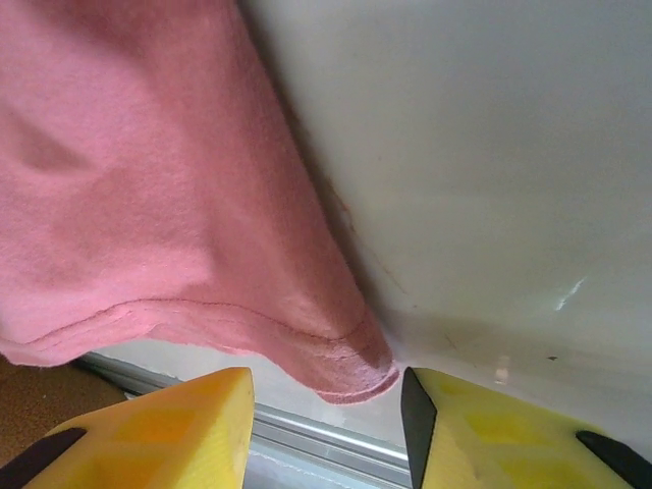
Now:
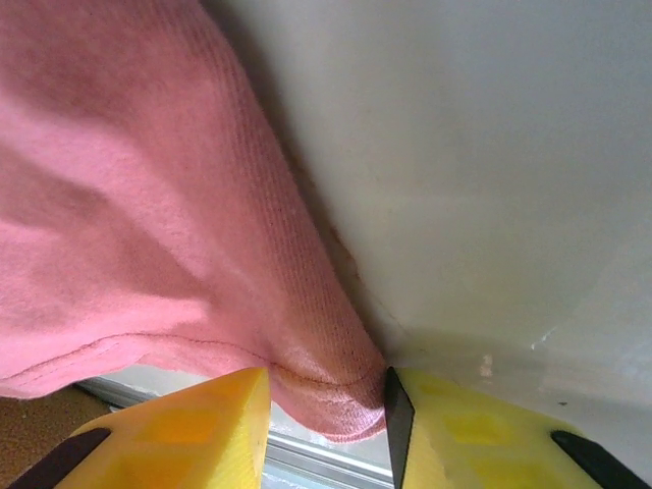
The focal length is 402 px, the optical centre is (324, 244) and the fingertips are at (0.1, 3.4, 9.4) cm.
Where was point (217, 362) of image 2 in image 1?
[223, 325]
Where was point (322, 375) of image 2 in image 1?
[314, 328]
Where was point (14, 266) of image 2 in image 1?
[37, 220]
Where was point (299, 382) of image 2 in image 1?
[295, 337]
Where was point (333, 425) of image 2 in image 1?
[329, 382]
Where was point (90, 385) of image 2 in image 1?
[106, 369]
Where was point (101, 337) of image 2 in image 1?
[115, 303]
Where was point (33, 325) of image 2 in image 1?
[52, 282]
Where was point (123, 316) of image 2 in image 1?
[135, 273]
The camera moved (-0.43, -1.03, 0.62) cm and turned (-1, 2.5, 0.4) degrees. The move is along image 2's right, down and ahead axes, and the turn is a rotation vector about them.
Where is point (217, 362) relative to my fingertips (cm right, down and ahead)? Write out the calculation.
Match in image 1: (223, 325)
Lens distortion: small
With the camera's turn undone = (223, 325) rotated by (1, -2.5, -0.4) degrees = (205, 319)
Parallax in y = 319 - 362 = -43 px
Pixels from centre = 319 - 244 = 75 px
Depth = (focal length · move down - pixels from centre · move ahead) / parallax = (402 · (-1.03) - 75 · 0.62) / (-43) = (-414.06 - 46.5) / (-43) = -460.56 / (-43) = 10.7 cm
Right of the camera = (x - centre x) · depth / focal length = (217 - 324) · 10.7 / 402 = -2.8 cm
Down from the camera = (y - centre y) · depth / focal length = (362 - 244) · 10.7 / 402 = 3.1 cm
From the fingertips = (right, down, depth) - fingertips = (-2.8, 3.1, 10.7) - (0.1, 3.4, 9.4) = (-2.9, -0.3, 1.3) cm
Would the fingertips close on that exact spot? maybe
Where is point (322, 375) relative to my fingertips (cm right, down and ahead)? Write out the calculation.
Match in image 1: (314, 328)
Lens distortion: small
With the camera's turn undone = (314, 328) rotated by (1, -2.5, -0.4) degrees = (297, 321)
Parallax in y = 321 - 375 = -54 px
Pixels from centre = 321 - 244 = 77 px
Depth = (focal length · move down - pixels from centre · move ahead) / parallax = (402 · (-1.03) - 77 · 0.62) / (-54) = (-414.06 - 47.74) / (-54) = -461.8 / (-54) = 8.6 cm
Right of the camera = (x - centre x) · depth / focal length = (322 - 324) · 8.6 / 402 = 0.0 cm
Down from the camera = (y - centre y) · depth / focal length = (375 - 244) · 8.6 / 402 = 2.8 cm
From the fingertips = (right, down, depth) - fingertips = (0.0, 2.8, 8.6) - (0.1, 3.4, 9.4) = (-0.1, -0.6, -0.8) cm
Would the fingertips close on that exact spot? yes
